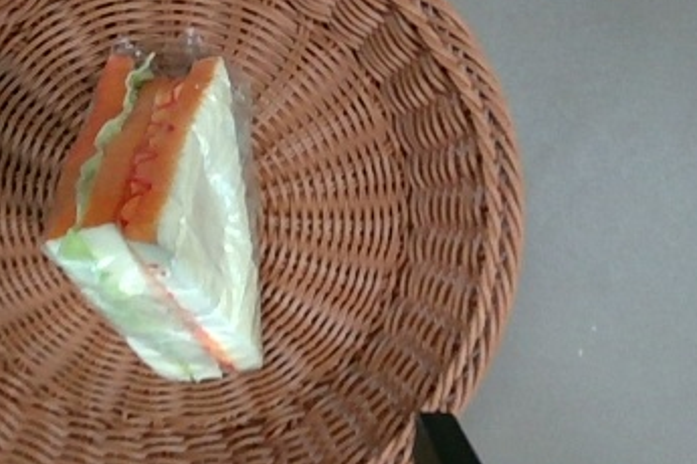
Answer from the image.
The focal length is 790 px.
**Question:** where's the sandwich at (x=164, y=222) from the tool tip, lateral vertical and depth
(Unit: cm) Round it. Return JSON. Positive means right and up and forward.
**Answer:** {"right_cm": -1, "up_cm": 2, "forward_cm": 8}

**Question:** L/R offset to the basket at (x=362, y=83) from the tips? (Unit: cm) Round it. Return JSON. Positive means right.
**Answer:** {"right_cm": 6}

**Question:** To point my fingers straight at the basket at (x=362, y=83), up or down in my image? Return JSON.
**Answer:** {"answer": "up"}

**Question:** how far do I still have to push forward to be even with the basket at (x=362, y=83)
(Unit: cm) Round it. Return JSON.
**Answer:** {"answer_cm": 20}

